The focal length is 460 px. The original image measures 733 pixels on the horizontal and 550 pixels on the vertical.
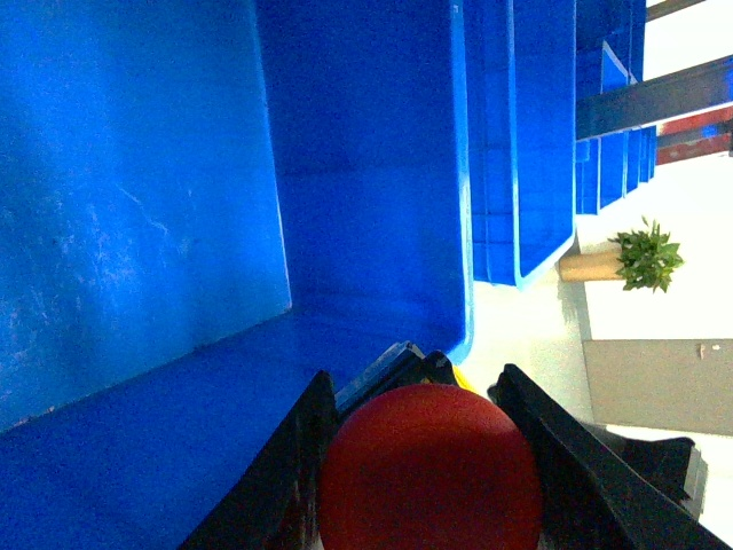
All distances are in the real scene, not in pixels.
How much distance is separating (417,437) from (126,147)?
0.304 meters

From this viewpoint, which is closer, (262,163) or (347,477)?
(347,477)

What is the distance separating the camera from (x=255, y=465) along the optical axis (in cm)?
7.1

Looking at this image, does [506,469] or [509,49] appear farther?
[509,49]

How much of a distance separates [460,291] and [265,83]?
240 mm

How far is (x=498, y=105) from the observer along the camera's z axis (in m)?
0.455

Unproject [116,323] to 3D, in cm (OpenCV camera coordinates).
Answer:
(-16.2, 2.7, 29.5)

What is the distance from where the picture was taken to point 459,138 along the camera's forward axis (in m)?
0.302

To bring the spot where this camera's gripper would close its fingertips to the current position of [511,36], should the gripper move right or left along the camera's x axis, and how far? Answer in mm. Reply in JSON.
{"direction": "right", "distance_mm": 134}

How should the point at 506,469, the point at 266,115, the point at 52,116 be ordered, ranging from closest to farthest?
the point at 506,469 < the point at 52,116 < the point at 266,115

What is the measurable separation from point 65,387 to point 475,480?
28.3 centimetres

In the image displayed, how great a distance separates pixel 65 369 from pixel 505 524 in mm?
285

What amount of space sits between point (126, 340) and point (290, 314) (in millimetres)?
144

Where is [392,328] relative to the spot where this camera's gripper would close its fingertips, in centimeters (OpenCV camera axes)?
(1.2, 1.5, 26.3)

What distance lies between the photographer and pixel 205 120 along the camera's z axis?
34.9cm

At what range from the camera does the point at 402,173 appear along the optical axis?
32.9cm

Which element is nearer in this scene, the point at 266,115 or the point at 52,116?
the point at 52,116

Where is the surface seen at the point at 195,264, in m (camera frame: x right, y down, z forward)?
(-0.128, -0.013, 0.343)

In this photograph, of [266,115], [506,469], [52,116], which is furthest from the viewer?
[266,115]

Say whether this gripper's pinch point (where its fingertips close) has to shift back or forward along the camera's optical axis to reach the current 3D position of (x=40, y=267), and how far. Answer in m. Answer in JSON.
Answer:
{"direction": "forward", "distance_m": 0.158}

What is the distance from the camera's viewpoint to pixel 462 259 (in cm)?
32.0

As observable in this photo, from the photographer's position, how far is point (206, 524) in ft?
0.201

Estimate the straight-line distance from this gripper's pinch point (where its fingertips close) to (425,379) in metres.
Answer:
0.008

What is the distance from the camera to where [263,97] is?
0.388 metres

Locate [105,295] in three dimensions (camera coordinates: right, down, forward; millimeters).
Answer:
(-166, 8, 290)

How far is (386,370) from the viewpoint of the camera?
0.105 m
